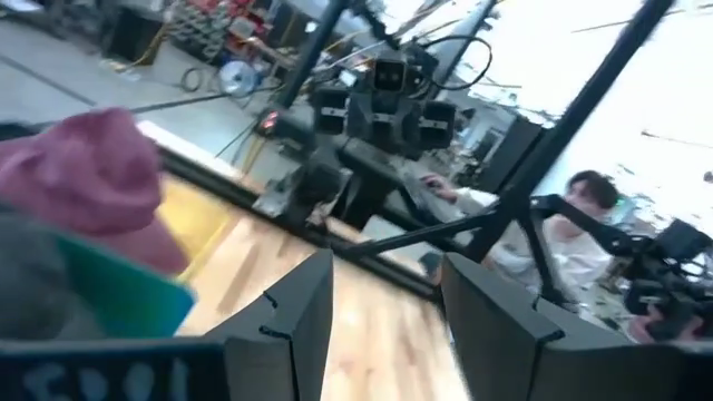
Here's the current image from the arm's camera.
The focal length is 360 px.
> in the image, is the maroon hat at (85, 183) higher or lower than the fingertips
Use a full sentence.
In the image, the maroon hat at (85, 183) appears higher than the fingertips.
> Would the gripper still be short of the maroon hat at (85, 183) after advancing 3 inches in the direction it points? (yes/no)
yes
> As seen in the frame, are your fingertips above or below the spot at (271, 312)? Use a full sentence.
In the frame, the fingertips are above the spot at (271, 312).
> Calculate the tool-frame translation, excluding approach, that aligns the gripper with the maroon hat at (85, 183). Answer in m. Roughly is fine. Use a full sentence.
To center the maroon hat at (85, 183) on the tool axis, the gripper moves 0.24 meters left and 0.03 meters down.
